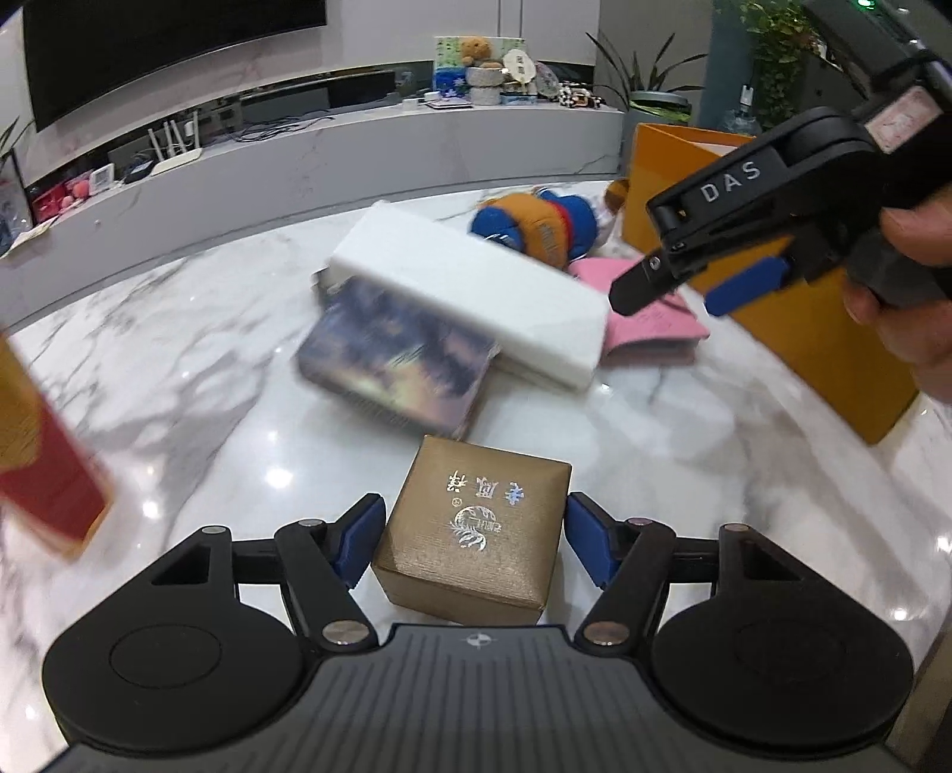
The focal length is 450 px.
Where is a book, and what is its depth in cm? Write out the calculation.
Pixel: (399, 363)
Endpoints: (317, 321), (478, 392)
Size in pixels = √((478 - 317)² + (392 - 321)²) = 176 px
Real size ≈ 8.5 cm
Depth = focal length × real size / size in pixels = 450 × 8.5 / 176 = 21.7 cm
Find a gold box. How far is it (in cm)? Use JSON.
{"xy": [473, 530], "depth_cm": 12.7}
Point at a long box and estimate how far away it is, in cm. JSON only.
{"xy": [476, 298], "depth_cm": 22.4}
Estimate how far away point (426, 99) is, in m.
1.415
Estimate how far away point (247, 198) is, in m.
1.270
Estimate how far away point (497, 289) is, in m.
0.230
